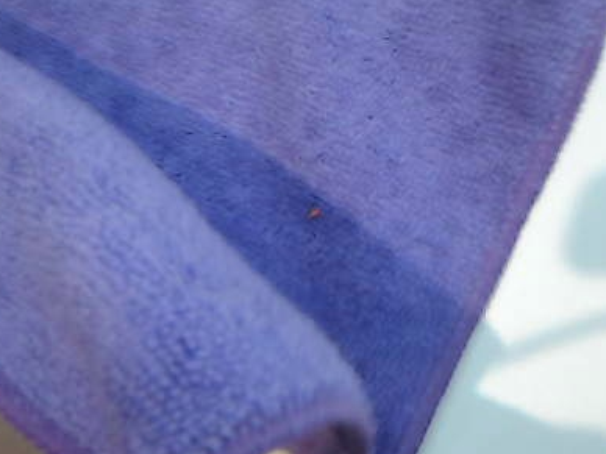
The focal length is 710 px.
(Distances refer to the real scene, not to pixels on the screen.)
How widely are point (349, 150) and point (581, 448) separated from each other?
92mm

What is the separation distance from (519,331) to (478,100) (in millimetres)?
59

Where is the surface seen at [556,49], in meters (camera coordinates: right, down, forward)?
(0.061, -0.043, 0.178)

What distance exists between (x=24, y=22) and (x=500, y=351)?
0.625 ft

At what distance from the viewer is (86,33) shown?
0.761 ft

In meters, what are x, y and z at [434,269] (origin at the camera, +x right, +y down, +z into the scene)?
(0.034, 0.011, 0.186)

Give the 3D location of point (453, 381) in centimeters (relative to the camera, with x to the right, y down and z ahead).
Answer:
(3.8, 3.9, 18.6)

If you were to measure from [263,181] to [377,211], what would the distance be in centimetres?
3.4

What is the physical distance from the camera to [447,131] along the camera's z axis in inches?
7.40

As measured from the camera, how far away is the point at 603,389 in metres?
0.17

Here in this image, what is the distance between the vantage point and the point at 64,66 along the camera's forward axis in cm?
23.3

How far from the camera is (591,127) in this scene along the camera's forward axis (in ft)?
0.59

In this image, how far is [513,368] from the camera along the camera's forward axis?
7.13 inches

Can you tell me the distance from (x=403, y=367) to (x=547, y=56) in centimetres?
8.5

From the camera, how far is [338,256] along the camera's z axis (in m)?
0.20

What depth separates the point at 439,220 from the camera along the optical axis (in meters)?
0.19

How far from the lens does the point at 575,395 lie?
0.576 ft

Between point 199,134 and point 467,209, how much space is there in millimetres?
81

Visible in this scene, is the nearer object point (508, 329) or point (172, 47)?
point (508, 329)
